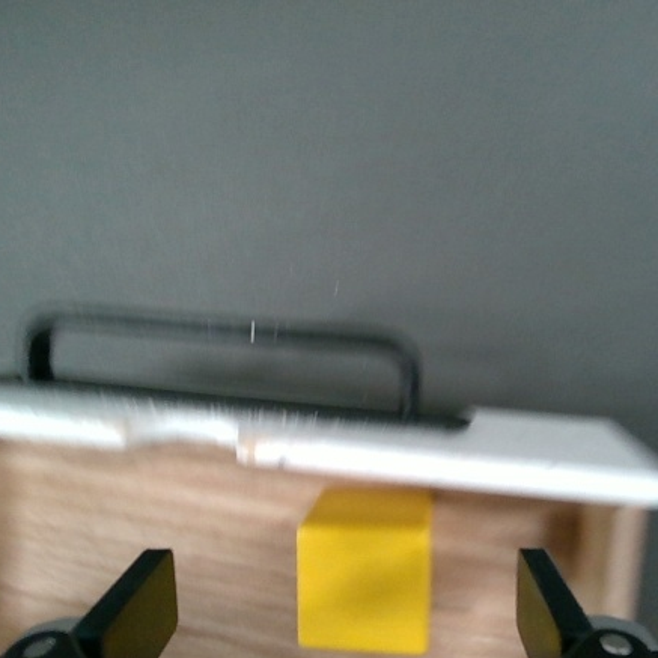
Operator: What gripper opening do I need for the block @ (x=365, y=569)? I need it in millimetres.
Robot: 48
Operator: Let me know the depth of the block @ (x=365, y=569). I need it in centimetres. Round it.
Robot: 21
